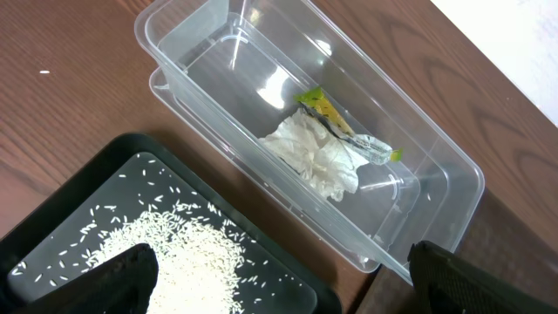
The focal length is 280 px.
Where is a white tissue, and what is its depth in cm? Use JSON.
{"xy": [320, 156], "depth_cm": 29.7}
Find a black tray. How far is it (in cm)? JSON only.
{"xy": [44, 235], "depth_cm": 25.0}
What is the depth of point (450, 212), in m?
0.277
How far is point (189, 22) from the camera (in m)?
0.258
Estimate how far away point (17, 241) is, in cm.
23.7
